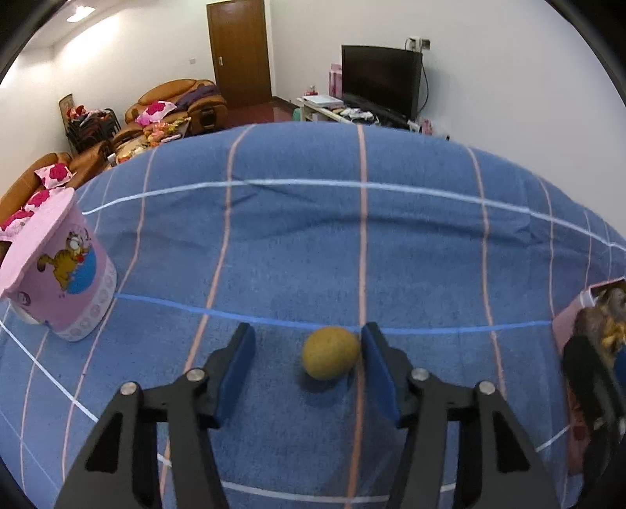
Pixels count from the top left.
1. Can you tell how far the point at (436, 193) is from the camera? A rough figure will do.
about 14 centimetres
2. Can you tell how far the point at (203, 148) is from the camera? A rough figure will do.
about 16 centimetres
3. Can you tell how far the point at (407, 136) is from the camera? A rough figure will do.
about 14 centimetres
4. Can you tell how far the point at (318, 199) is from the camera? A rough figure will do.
about 14 centimetres
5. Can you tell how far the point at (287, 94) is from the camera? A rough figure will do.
about 285 centimetres
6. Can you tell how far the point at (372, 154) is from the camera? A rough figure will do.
about 14 centimetres
